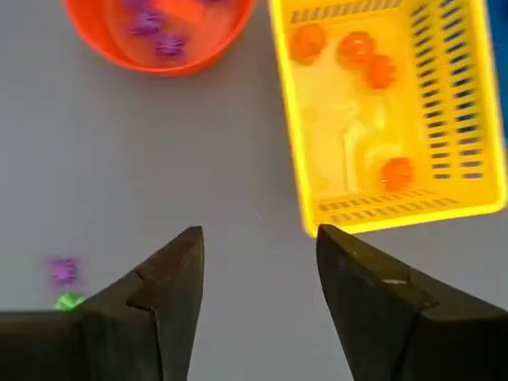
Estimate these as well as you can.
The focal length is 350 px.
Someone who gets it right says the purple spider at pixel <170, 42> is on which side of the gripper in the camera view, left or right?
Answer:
Left.
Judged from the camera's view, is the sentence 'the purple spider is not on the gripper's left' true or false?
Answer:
False.
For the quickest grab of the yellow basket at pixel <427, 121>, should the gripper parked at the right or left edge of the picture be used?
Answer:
Right.
